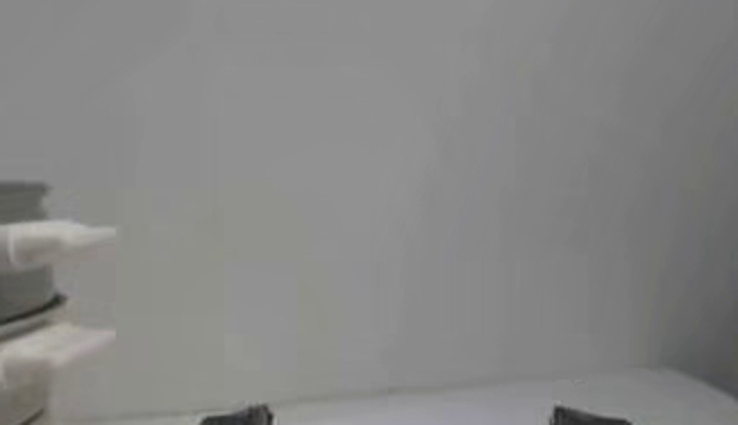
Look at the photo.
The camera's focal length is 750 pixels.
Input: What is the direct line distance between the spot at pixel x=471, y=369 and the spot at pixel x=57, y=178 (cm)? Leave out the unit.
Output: 43.5
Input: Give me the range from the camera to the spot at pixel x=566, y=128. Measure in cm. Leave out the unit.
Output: 72.6
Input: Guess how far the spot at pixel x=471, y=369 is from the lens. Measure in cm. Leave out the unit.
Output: 73.0
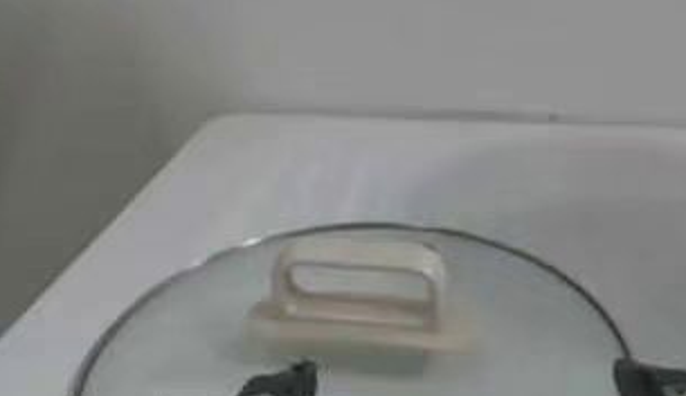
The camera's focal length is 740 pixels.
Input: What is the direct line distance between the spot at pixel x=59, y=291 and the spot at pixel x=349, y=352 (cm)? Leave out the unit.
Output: 19.3
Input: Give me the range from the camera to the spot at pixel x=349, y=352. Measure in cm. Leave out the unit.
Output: 39.9
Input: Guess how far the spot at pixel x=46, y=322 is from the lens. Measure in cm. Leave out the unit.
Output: 44.4
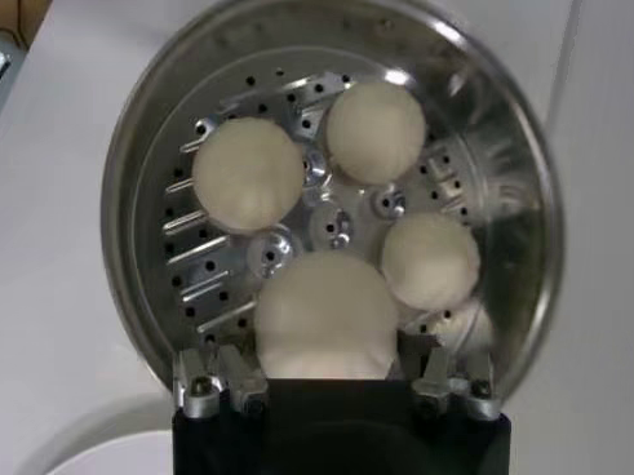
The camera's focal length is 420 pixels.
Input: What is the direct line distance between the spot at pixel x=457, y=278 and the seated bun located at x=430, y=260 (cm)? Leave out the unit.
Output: 2.2
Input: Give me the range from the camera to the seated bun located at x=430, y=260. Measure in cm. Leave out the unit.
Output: 29.2
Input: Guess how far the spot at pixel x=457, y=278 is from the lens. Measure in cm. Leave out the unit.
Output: 29.2
